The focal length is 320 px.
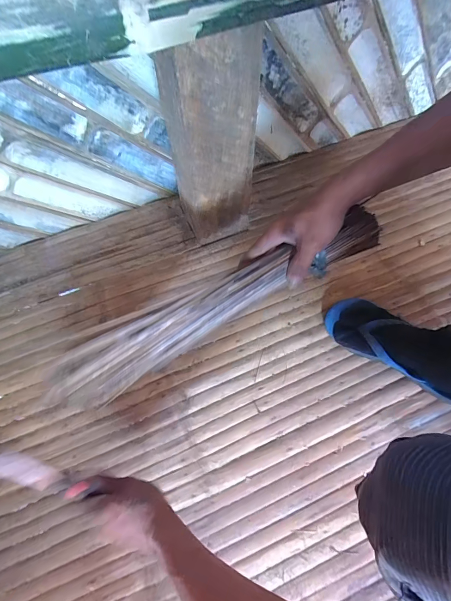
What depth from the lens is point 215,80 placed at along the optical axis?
1.326 feet

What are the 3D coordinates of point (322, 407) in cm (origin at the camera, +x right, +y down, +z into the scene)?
(16.7, 18.3, 54.7)

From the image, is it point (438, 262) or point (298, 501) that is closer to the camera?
point (298, 501)

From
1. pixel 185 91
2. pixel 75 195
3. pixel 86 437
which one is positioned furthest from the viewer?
pixel 75 195

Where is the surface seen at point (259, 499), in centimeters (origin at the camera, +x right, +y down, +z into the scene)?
(5.2, 30.8, 49.3)

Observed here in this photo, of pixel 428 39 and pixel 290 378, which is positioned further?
pixel 428 39

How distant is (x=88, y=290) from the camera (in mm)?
647

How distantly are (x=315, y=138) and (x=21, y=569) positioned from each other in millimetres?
1006

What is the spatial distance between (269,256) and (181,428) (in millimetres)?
325

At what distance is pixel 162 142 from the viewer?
62.4 cm

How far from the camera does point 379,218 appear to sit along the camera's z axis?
721mm

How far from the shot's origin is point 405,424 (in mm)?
534

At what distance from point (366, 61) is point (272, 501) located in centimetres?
86.3

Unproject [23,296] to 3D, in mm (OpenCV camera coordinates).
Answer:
(-408, -8, 644)

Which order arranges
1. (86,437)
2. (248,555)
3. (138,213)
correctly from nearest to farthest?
(248,555) < (86,437) < (138,213)

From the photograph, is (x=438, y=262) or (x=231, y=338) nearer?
(x=231, y=338)

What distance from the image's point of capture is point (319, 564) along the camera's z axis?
1.509 ft

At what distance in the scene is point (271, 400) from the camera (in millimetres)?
552

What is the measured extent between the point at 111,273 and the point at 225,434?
38.9 cm

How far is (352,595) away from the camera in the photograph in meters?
0.45

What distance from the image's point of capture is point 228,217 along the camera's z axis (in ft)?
2.12

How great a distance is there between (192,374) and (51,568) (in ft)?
1.11

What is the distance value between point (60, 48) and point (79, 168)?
13.98 inches
